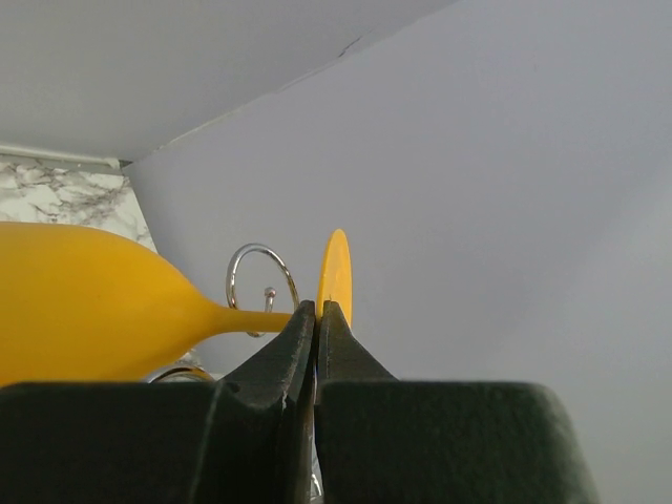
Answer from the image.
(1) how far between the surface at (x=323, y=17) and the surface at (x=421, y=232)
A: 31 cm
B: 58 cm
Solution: A
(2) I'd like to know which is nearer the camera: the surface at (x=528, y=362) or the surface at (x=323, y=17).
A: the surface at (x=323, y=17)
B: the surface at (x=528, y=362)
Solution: A
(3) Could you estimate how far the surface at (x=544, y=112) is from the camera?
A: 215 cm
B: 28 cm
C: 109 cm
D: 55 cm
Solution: D
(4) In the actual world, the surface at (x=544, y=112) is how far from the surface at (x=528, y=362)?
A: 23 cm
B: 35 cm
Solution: B
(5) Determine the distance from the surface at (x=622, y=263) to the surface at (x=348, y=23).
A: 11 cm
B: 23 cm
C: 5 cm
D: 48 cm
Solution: D
